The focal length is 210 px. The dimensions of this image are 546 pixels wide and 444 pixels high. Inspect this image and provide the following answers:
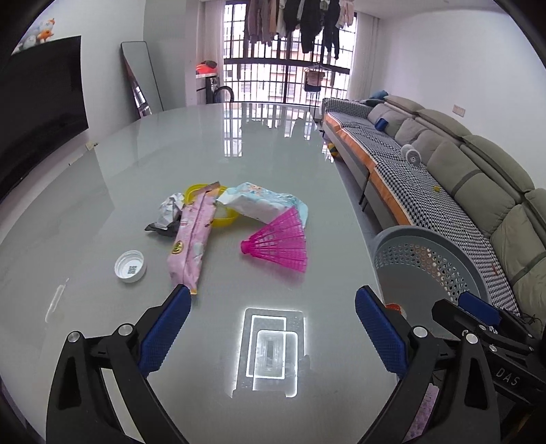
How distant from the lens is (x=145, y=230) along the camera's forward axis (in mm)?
240

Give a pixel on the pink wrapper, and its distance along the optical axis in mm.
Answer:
[192, 238], 193 mm

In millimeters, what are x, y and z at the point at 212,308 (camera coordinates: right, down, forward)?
(-56, 79, 176)

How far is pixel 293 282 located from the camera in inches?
7.98

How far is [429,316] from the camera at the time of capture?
31.3 cm

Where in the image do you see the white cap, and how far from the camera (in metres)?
[131, 266], 0.200 metres

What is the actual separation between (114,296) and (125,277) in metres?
0.026

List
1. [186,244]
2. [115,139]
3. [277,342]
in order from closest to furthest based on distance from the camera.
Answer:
1. [277,342]
2. [186,244]
3. [115,139]

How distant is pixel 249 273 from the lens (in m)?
0.208

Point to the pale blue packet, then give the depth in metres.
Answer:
(262,204), 0.231 metres

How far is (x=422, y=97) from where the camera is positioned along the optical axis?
1.648 m

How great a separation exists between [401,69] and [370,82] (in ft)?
2.749

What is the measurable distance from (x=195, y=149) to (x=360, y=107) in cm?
255.2

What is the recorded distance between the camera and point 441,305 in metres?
0.105

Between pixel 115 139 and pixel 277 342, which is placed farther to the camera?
pixel 115 139

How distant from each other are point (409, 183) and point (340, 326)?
1.104 metres

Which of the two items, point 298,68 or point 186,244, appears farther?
point 298,68

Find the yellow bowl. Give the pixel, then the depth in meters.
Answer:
[222, 221], 0.238 meters

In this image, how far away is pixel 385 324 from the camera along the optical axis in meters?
0.073

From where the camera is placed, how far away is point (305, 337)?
160mm

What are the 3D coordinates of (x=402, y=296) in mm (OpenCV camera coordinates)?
(281, 159, 373)
